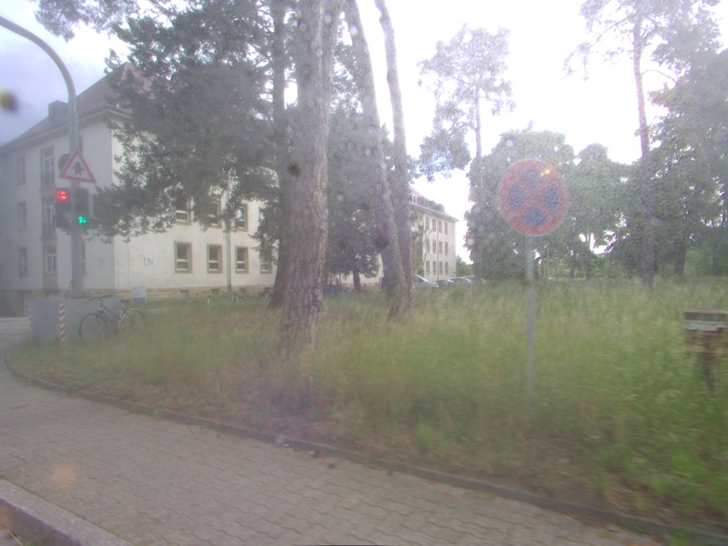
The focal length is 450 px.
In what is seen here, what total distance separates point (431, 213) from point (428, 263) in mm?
7971

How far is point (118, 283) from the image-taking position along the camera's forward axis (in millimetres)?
28116

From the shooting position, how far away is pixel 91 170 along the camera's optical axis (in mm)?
10162

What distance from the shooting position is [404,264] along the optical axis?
11784mm

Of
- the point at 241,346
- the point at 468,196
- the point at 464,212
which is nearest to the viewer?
the point at 241,346

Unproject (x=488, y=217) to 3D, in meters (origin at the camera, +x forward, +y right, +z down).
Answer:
(46.92, 12.88, -5.48)

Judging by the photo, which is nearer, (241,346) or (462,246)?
(241,346)

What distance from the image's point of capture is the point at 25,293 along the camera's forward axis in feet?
116

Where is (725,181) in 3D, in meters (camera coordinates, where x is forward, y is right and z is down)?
(38.92, 30.28, -7.37)

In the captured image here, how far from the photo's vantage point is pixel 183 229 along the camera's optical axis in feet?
107

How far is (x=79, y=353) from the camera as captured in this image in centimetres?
754

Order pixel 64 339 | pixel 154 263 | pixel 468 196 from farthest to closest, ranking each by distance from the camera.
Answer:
pixel 468 196, pixel 154 263, pixel 64 339

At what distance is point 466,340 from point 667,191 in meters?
46.8

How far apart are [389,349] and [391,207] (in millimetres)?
5969

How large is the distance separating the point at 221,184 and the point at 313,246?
332 cm

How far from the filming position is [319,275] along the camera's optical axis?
612 centimetres

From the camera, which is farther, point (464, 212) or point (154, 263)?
point (464, 212)

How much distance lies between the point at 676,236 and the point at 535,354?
4605 cm

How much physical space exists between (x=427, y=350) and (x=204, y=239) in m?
32.7

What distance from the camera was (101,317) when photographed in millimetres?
9410

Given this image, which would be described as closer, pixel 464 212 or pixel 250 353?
pixel 250 353

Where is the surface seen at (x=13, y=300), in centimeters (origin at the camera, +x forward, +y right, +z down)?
(3543, -2875, 219)

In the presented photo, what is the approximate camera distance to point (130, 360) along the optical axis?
246 inches
